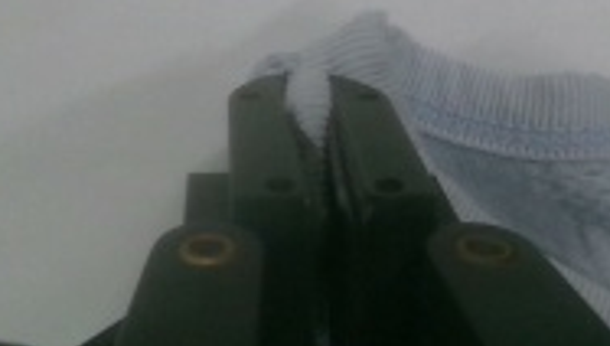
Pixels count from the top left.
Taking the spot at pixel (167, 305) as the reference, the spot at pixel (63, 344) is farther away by 0.035m.
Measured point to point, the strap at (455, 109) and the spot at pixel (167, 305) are 0.056m apart.
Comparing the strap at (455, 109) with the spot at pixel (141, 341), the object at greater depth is the strap at (455, 109).
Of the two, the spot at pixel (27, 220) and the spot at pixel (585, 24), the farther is the spot at pixel (585, 24).
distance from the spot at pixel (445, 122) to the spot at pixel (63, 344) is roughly 0.063m
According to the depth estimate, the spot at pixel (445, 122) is 0.103m from the camera.
